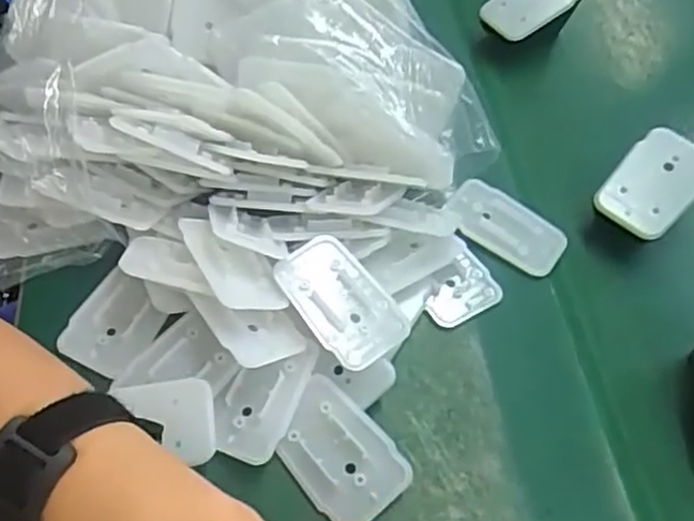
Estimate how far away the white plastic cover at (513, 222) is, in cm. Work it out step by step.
Endpoints: (450, 195), (557, 262)
Physical size: about 7.4 cm
Size in pixels = sqrt((557 - 450)^2 + (262 - 195)^2) = 126 px
Focal length: about 690 px
Depth = focal length * physical size / size in pixels = 690 * 7.4 / 126 = 40.5 cm
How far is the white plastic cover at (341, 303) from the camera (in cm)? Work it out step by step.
Endpoints: (302, 245), (382, 356)
Physical size: about 6.9 cm
Size in pixels = sqrt((382 - 302)^2 + (356 - 245)^2) = 137 px
Depth = focal length * physical size / size in pixels = 690 * 6.9 / 137 = 34.8 cm
